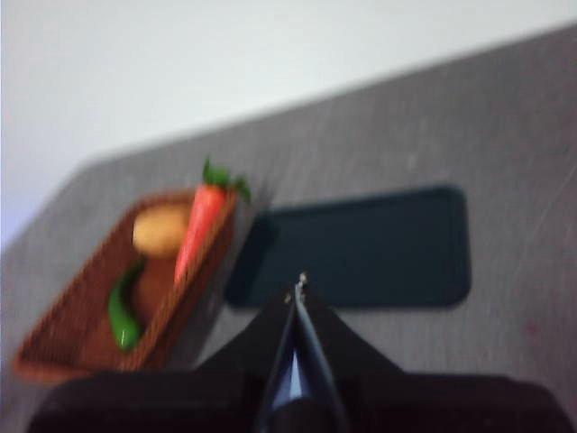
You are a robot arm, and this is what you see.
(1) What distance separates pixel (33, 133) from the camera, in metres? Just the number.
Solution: 0.952
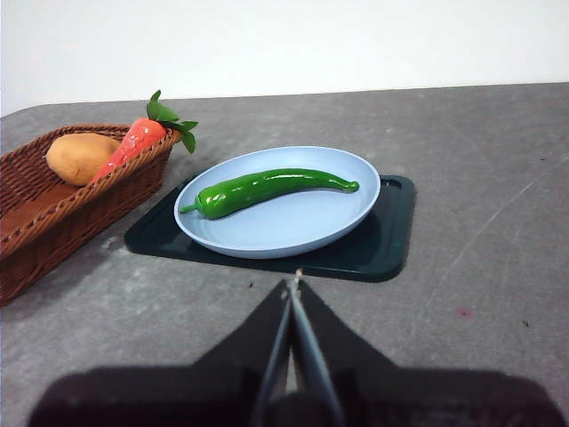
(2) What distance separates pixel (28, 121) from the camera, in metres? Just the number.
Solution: 0.816
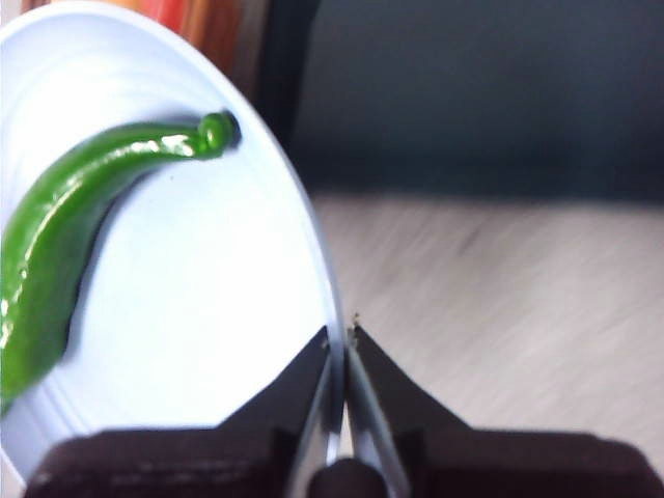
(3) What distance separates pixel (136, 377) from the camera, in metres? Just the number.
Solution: 0.191
